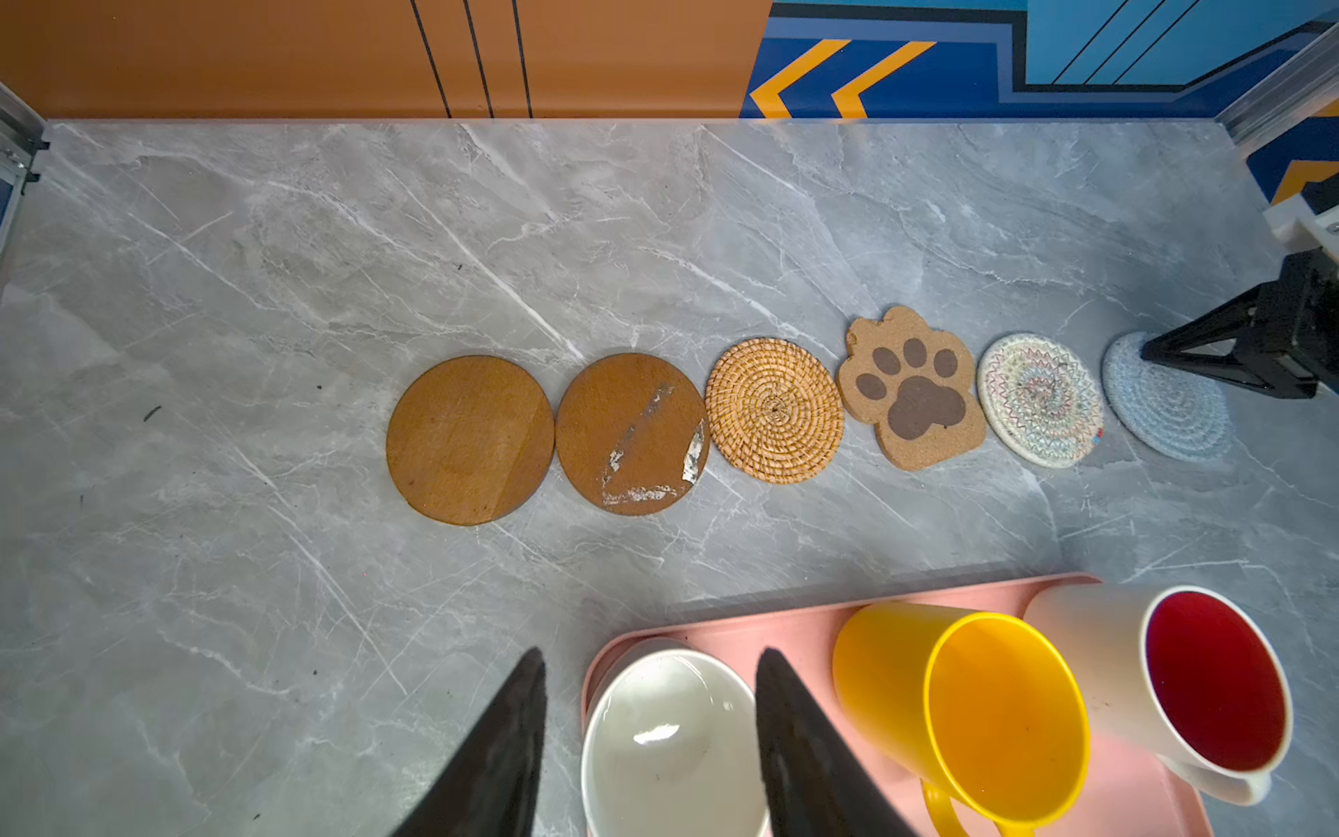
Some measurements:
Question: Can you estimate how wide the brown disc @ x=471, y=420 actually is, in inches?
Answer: 4.2in

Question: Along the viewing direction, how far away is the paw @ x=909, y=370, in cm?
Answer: 37.1cm

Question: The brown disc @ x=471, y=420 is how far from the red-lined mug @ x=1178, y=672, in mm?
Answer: 464mm

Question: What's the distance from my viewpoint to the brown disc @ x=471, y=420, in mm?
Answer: 319mm

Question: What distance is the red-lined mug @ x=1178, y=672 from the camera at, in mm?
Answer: 283mm

